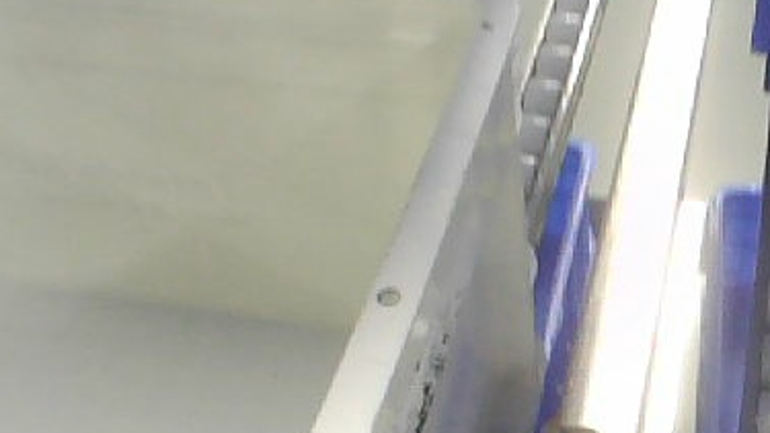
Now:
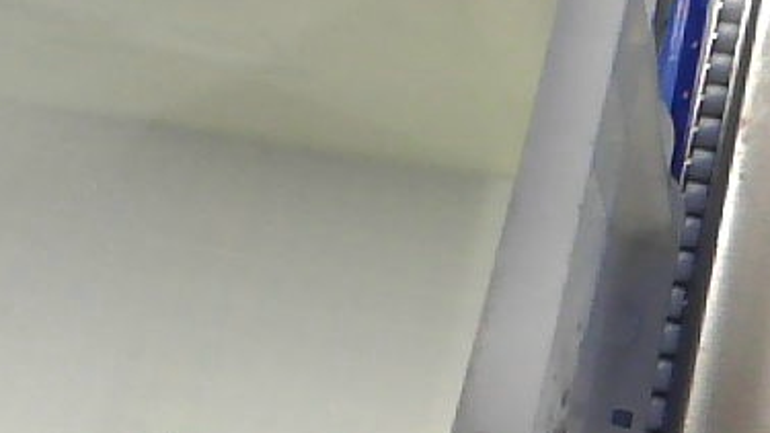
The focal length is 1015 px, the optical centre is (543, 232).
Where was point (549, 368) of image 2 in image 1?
[435, 272]
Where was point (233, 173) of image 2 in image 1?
[160, 331]
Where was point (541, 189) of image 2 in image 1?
[437, 172]
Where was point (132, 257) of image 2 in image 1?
[56, 397]
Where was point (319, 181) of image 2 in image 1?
[237, 338]
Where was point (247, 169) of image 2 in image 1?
[174, 328]
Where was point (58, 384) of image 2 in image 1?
out of view
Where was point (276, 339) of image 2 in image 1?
out of view
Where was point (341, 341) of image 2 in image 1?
out of view
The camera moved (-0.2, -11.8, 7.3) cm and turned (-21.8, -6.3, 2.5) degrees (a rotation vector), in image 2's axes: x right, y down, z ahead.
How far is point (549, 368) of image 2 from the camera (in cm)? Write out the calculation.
Same point in image 1: (435, 272)
Lens distortion: small
With the camera's turn undone = (435, 272) rotated by (21.8, 6.3, -2.5) degrees = (538, -125)
Parallax in y = -125 - 368 = -493 px
Pixels from centre = -125 - 232 = -357 px
Depth = (focal length × move down - pixels from centre × move ahead) / parallax = (1015 × (-11.8) - (-357) × 7.3) / (-493) = (-11977 - (-2606.1)) / (-493) = -9370.9 / (-493) = 19.0 cm
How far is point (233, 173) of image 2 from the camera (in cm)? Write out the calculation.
Same point in image 1: (160, 331)
Lens distortion: small
With the camera's turn undone = (160, 331) rotated by (21.8, 6.3, -2.5) degrees = (270, -46)
Parallax in y = -46 - 173 = -219 px
Pixels from centre = -46 - 232 = -278 px
Depth = (focal length × move down - pixels from centre × move ahead) / parallax = (1015 × (-11.8) - (-278) × 7.3) / (-219) = (-11977 - (-2029.4)) / (-219) = -9947.6 / (-219) = 45.4 cm
